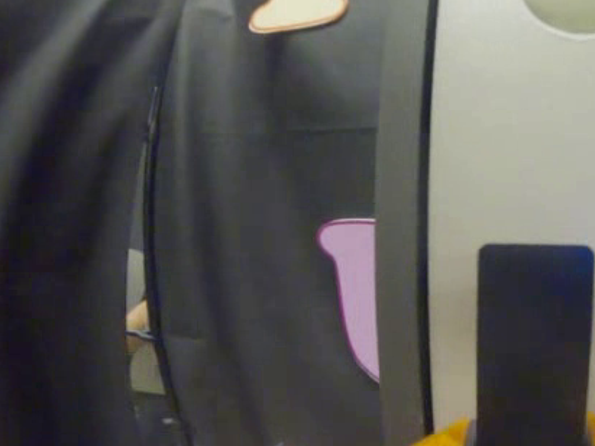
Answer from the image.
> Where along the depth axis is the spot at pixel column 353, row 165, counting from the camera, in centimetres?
64.9 centimetres
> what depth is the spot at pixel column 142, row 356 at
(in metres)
0.781 metres
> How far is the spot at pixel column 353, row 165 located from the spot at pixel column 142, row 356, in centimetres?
52.0 centimetres
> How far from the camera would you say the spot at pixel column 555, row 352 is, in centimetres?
10.0 centimetres
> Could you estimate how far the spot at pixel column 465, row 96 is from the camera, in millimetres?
144 millimetres
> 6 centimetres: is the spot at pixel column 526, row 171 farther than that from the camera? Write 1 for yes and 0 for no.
1
